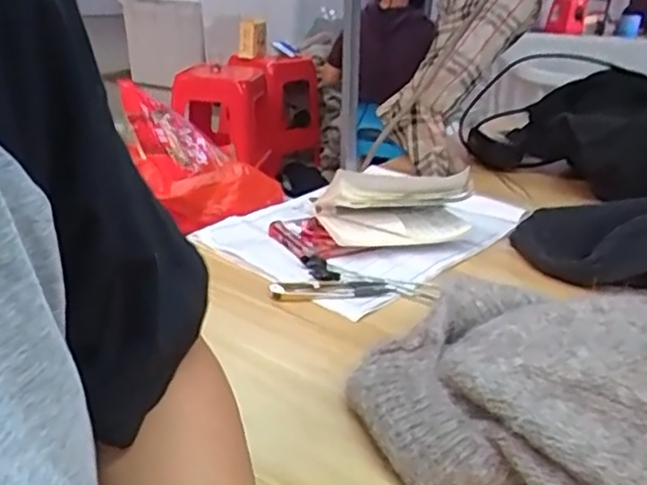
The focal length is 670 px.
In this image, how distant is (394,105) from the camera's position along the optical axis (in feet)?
2.99

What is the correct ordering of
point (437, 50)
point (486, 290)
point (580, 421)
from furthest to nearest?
1. point (437, 50)
2. point (486, 290)
3. point (580, 421)

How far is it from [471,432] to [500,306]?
0.511ft

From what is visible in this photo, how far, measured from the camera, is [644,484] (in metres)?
0.32

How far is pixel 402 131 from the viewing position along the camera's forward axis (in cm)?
84.0

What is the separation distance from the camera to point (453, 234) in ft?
2.13

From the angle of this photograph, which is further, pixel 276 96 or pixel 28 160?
pixel 276 96

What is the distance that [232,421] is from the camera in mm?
303

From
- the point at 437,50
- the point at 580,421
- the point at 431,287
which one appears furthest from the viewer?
the point at 437,50

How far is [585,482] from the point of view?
0.34m

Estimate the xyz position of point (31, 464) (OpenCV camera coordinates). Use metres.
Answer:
(-0.082, 0.062, 0.180)

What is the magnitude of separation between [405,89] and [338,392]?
1.756ft

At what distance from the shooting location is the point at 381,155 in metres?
0.89

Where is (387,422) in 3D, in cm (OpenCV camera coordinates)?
(3.6, 10.2, 38.3)

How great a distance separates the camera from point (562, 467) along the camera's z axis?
338 mm

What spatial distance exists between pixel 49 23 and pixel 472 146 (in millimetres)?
781

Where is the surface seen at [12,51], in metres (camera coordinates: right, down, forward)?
(-0.089, -0.055, 0.185)

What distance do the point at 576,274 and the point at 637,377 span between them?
259 millimetres

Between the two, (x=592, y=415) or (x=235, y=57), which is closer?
(x=592, y=415)

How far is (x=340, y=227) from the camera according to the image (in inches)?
25.19

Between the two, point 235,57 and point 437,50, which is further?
point 235,57

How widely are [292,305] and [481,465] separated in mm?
223

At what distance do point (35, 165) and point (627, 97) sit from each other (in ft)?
2.50
